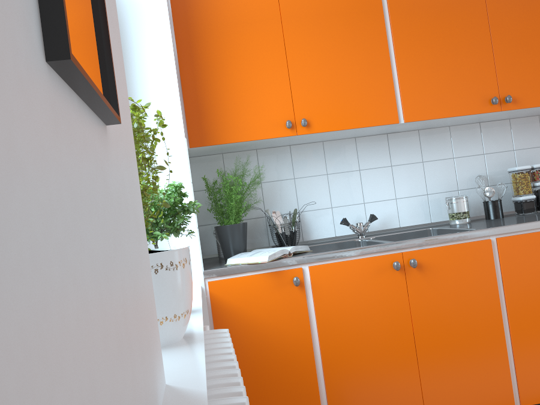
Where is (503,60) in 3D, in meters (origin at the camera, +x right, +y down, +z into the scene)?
(1.19, -0.73, 2.72)

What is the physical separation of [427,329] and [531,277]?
531 mm

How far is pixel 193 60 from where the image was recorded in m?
2.51

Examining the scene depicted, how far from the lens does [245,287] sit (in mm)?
2193

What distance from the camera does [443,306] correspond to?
2306 mm

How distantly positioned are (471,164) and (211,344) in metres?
2.18

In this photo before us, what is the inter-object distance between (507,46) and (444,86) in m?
0.40

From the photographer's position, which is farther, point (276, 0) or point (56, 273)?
point (276, 0)

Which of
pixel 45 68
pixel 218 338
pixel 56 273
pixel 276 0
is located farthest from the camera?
pixel 276 0

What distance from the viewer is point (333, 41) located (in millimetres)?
2603

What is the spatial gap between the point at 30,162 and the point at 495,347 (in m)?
2.41

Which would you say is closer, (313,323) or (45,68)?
(45,68)

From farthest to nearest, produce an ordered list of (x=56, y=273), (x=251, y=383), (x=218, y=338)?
(x=251, y=383)
(x=218, y=338)
(x=56, y=273)

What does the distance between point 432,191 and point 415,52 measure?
80 cm

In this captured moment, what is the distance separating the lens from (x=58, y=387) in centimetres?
29

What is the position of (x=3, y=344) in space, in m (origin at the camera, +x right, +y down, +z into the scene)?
(-0.11, 0.06, 0.23)

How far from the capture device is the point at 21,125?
11.4 inches

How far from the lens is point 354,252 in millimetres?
2261

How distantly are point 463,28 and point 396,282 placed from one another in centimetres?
137

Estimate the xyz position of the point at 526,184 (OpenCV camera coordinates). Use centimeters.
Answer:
(138, -10, 288)

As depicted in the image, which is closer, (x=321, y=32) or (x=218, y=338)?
(x=218, y=338)

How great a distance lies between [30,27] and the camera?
0.33 metres

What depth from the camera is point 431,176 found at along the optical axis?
3028 millimetres
